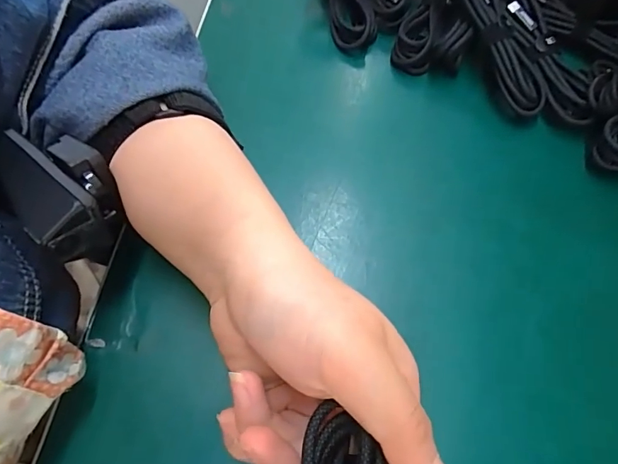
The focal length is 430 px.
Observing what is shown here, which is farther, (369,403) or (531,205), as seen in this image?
(531,205)

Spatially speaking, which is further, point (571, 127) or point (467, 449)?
point (571, 127)

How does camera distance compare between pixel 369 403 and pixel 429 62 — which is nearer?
pixel 369 403

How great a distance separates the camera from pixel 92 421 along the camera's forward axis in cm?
22.9

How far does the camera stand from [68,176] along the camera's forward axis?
201mm

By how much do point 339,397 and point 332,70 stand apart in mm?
279

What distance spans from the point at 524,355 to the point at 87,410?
0.243 metres

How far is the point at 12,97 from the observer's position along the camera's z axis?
0.212 meters

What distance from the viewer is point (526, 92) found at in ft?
0.953

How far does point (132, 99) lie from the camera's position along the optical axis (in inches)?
8.42

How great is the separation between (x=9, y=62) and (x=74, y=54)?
0.092ft

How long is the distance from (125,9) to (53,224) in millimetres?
117

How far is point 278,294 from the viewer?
0.148 metres

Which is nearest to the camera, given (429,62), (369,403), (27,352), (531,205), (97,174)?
(369,403)

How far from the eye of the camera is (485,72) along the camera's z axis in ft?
1.004

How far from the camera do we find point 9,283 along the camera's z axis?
0.195 meters

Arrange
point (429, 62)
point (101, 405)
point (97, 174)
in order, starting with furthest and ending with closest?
point (429, 62), point (101, 405), point (97, 174)

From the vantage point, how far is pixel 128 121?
8.39 inches

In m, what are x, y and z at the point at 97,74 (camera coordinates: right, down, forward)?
(-0.100, -0.075, 0.215)

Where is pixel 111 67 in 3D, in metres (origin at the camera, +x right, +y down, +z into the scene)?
(-0.094, -0.078, 0.216)

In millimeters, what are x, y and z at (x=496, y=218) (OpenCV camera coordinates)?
(121, -9, 273)

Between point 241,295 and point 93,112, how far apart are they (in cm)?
12.4

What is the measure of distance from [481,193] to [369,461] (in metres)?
0.199
